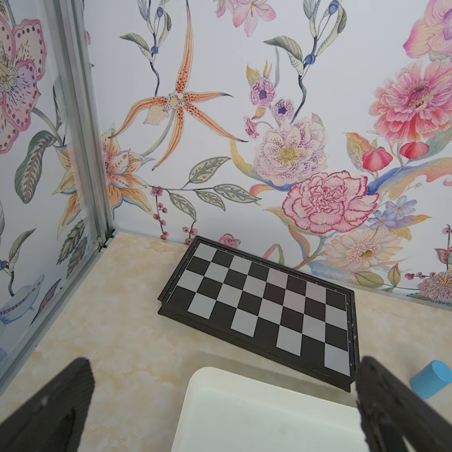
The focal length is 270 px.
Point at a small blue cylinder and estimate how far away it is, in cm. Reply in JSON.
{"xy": [430, 380], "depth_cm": 38.6}
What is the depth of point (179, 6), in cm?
36.0
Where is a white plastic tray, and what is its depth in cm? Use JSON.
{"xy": [246, 422], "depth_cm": 34.8}
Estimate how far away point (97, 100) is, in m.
0.450
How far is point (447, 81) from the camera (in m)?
0.359
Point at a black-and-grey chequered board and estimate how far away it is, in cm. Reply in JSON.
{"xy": [284, 314], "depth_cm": 43.6}
